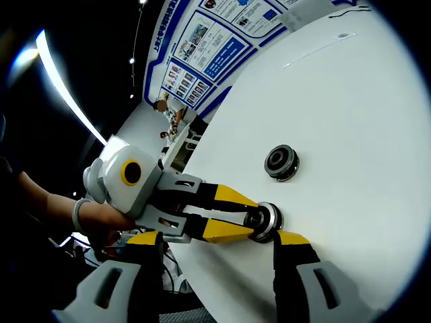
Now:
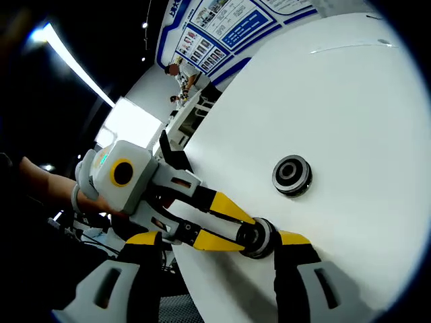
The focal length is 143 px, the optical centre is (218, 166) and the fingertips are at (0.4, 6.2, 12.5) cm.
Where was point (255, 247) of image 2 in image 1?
[263, 228]
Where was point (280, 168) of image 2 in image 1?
[270, 157]
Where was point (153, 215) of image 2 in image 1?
[160, 216]
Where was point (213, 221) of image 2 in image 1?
[219, 213]
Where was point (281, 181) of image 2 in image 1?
[272, 167]
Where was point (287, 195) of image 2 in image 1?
[279, 179]
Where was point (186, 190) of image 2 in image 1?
[190, 188]
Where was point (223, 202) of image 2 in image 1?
[226, 192]
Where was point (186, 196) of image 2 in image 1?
[190, 194]
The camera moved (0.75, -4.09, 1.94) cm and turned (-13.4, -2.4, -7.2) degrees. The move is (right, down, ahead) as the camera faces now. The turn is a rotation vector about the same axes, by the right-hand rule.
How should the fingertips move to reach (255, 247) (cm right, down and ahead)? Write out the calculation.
Match in image 1: (263, 228)
Lens distortion: too large to triangulate
Depth ≈ 11.2 cm
Right of the camera ≈ 3.5 cm
Down from the camera ≈ 7.4 cm
From the fingertips = (right, down, depth) − fingertips = (3.5, 7.4, 11.2) − (0.4, 6.2, 12.5) = (3.1, 1.2, -1.3) cm
Between the fingers? maybe
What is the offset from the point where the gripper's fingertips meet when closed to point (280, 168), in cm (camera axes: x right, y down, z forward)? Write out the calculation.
Match in image 1: (270, 157)
Lens distortion: small
Without the rotation = (270, 157) rotated by (13.4, 2.4, 7.2) degrees = (282, 129)
Disparity in y = 129 − 168 = -39 px
Pixels from centre = 129 − 166 = -37 px
Depth = (focal length × move down − pixels from centre × move ahead) ÷ disparity = (143 × (-4.09) − (-37) × 1.94) ÷ (-39) = (-584.87 − (-71.78)) ÷ (-39) = -513.09 ÷ (-39) = 13.2 cm
Right of the camera ≈ 6.2 cm
Down from the camera ≈ 0.2 cm
From the fingertips = (right, down, depth) − fingertips = (6.2, 0.2, 13.2) − (0.4, 6.2, 12.5) = (5.8, -6.0, 0.7) cm
Between the fingers? no
